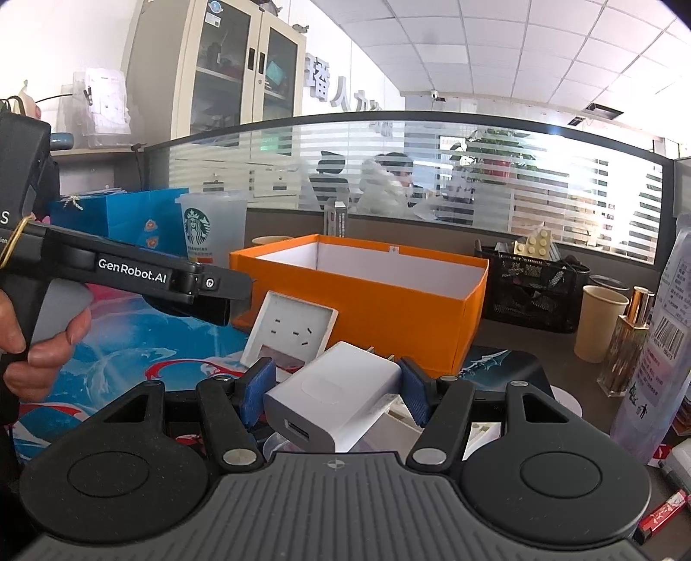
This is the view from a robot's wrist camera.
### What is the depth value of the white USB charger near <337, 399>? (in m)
0.11 m

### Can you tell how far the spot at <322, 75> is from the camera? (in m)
2.32 m

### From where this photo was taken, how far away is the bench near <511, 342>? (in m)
0.40 m

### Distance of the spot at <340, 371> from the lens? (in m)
0.12 m

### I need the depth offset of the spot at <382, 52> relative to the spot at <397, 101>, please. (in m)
-1.23 m

